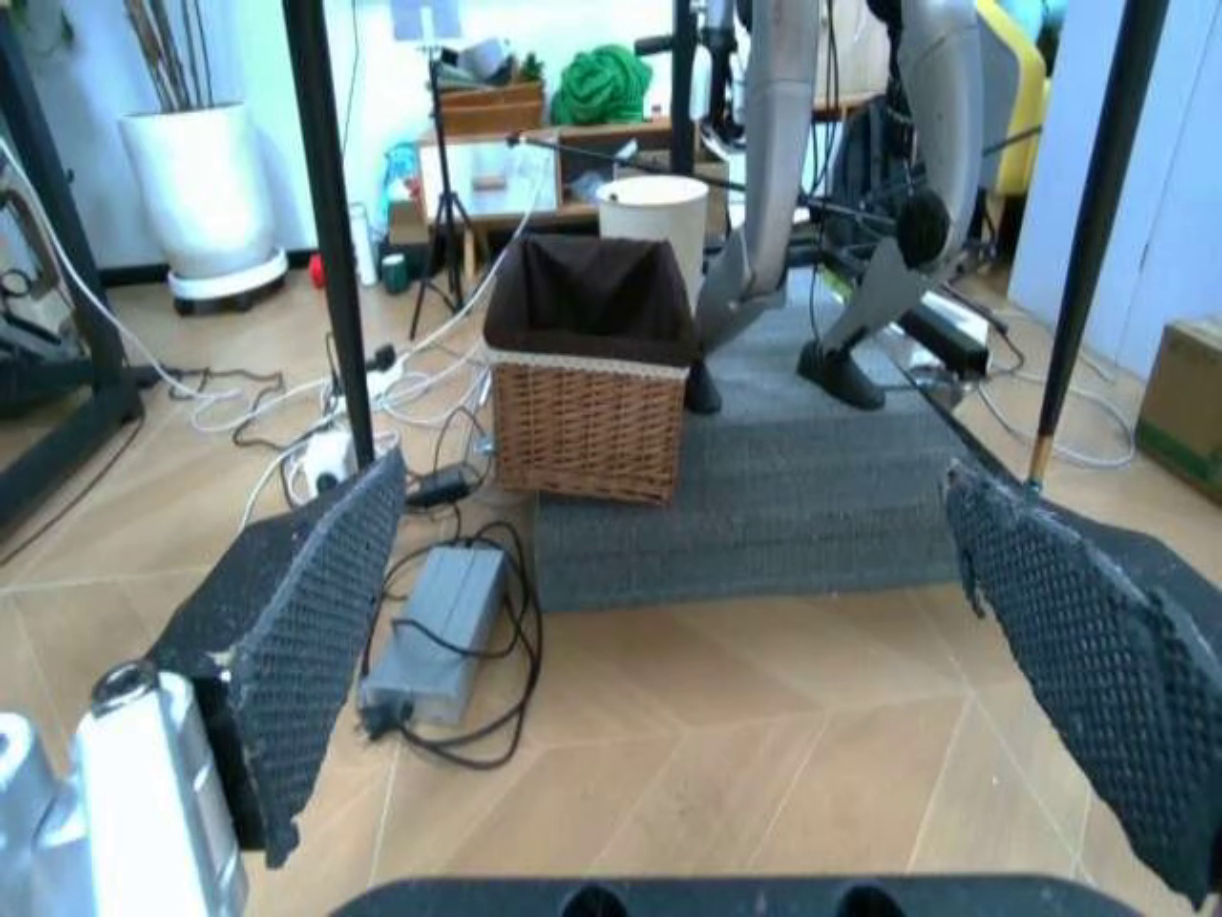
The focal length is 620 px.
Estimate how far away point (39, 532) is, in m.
1.245
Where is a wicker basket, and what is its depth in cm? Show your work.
Pixel: (587, 428)
Edge pixels: (494, 419), (679, 436)
Size in pixels = sqrt((679 - 494)^2 + (436 - 419)^2) = 186 px
Real size: about 28.7 cm
Distance from the camera = focal length * real size / size in pixels = 620 * 28.7 / 186 = 95.7 cm
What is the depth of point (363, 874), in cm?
71.1
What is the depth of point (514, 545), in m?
1.142
